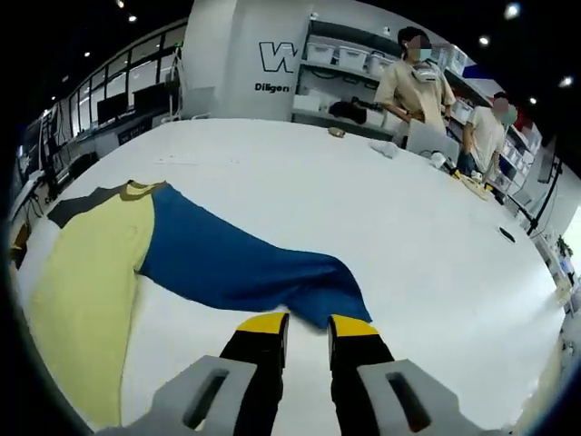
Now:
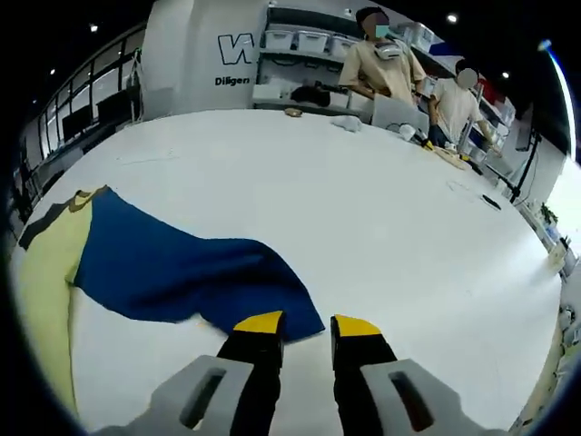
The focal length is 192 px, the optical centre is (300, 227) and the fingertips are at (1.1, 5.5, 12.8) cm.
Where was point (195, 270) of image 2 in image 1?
[279, 273]
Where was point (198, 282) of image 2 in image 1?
[280, 283]
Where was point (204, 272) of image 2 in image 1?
[287, 275]
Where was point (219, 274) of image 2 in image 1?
[300, 278]
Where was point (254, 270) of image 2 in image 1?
[328, 279]
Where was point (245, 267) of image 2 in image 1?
[322, 276]
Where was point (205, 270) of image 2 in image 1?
[288, 274]
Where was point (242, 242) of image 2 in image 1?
[316, 255]
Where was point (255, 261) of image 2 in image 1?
[330, 271]
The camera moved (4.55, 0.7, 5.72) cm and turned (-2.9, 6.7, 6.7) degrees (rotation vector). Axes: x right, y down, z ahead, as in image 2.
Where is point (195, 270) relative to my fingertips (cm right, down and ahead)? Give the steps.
Same point in image 1: (279, 273)
Lens distortion: too large to triangulate
Depth by eye ≈ 13.9 cm
Right of the camera ≈ -8.7 cm
Down from the camera ≈ 3.6 cm
Offset = (right, down, depth) − fingertips = (-8.7, 3.6, 13.9) − (1.1, 5.5, 12.8) = (-9.8, -1.9, 1.1) cm
Is that point where the fingertips would close? no
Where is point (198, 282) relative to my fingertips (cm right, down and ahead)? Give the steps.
Same point in image 1: (280, 283)
Lens distortion: too large to triangulate
Depth by eye ≈ 13.6 cm
Right of the camera ≈ -8.3 cm
Down from the camera ≈ 4.5 cm
Offset = (right, down, depth) − fingertips = (-8.3, 4.5, 13.6) − (1.1, 5.5, 12.8) = (-9.4, -1.0, 0.8) cm
Is that point where the fingertips would close? no
